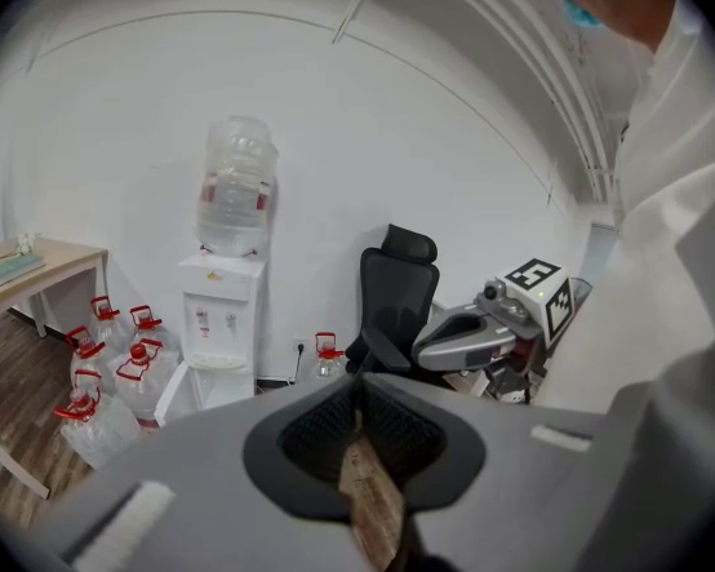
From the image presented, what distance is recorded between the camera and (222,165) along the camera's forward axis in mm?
482

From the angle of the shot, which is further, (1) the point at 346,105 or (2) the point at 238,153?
(1) the point at 346,105

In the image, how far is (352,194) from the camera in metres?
0.85

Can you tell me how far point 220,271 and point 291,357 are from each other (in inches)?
26.20

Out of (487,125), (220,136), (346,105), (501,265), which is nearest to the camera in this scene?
(220,136)

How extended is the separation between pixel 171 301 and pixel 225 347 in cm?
40.9

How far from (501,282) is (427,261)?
0.83m

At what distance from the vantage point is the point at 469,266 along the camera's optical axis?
3.996 ft

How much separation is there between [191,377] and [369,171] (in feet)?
4.04

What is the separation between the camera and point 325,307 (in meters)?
1.00

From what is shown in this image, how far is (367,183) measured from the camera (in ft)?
2.81

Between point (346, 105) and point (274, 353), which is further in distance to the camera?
point (274, 353)

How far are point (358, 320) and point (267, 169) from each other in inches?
33.43

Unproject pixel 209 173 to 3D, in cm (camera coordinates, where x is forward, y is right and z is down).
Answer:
(48.2, -47.8, -36.5)

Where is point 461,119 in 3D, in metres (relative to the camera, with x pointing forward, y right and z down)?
(0.877, 0.636, -1.004)

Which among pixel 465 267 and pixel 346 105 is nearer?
pixel 346 105

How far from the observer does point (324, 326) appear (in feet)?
3.38

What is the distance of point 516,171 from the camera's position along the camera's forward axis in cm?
111.6

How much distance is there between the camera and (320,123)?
702 mm

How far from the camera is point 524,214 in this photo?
1.27 meters

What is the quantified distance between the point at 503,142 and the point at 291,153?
1.45 metres

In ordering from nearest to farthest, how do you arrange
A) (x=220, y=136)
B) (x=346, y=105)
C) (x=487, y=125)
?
(x=220, y=136), (x=346, y=105), (x=487, y=125)

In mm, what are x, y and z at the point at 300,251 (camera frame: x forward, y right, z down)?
(864, -264, -161)
